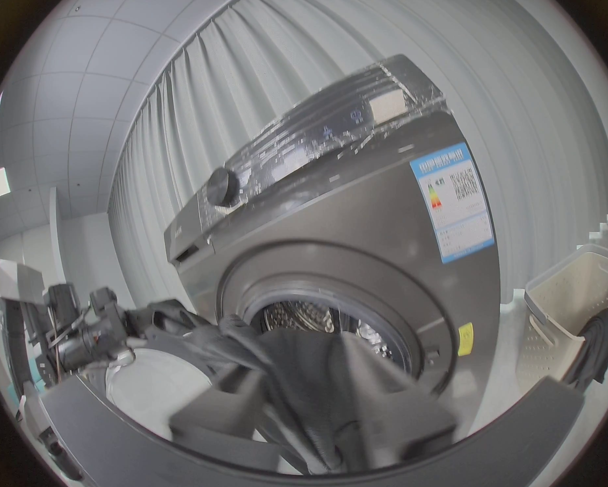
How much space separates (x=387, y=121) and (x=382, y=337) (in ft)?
0.851

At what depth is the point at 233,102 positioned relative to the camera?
81.2 centimetres

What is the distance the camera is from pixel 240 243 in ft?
0.839

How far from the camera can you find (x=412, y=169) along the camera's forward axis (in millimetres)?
144

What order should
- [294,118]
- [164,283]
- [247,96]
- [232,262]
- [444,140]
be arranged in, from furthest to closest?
[164,283] → [247,96] → [232,262] → [294,118] → [444,140]

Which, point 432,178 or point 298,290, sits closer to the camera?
point 432,178

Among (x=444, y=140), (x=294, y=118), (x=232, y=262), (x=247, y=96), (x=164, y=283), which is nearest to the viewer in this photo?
(x=444, y=140)

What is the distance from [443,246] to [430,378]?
222 millimetres

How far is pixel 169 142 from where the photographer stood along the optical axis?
1.036 metres

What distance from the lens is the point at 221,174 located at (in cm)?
22.7

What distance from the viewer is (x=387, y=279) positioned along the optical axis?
188mm

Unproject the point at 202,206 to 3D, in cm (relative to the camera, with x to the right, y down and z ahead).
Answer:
(-18.1, -6.6, 27.7)

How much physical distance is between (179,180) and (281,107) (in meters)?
0.854

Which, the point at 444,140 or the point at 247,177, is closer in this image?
the point at 444,140

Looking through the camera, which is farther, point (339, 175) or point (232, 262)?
point (232, 262)

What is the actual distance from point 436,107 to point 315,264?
228mm

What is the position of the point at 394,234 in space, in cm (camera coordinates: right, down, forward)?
(9.5, -1.0, 16.7)

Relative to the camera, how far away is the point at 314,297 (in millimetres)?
230

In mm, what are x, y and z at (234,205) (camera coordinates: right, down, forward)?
(-99, -54, 233)

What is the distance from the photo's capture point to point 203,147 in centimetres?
92.1

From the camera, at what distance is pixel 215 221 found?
0.257 meters

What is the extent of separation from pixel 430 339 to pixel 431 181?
0.664 ft

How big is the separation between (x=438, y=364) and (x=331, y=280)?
21.3 centimetres
